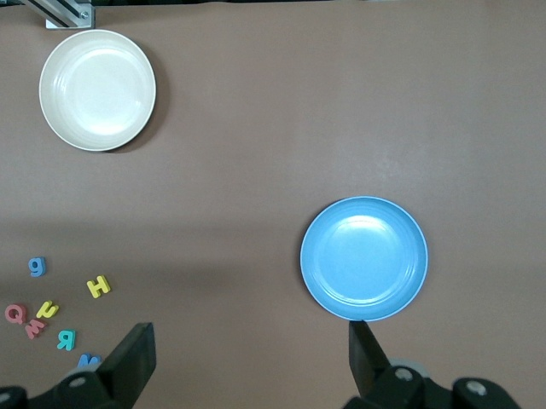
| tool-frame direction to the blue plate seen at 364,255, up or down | down |
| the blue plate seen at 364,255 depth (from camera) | 53 centimetres |
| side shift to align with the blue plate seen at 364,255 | 16 centimetres to the right |
